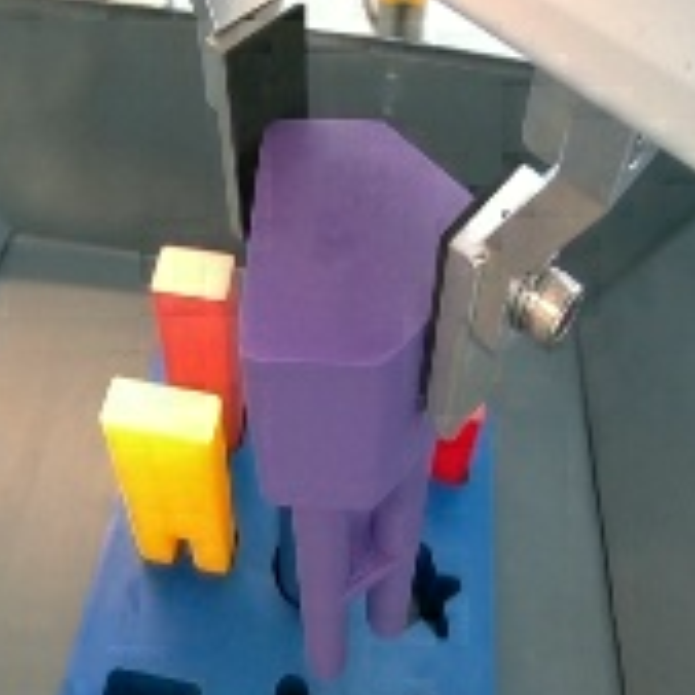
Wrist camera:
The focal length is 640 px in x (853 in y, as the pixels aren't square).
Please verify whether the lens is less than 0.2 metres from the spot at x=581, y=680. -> no
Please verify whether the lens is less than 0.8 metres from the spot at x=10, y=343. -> yes
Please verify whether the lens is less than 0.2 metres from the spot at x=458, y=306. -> yes
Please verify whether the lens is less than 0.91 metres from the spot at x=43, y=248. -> yes
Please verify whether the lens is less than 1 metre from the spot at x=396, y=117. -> yes
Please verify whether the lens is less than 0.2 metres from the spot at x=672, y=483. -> no
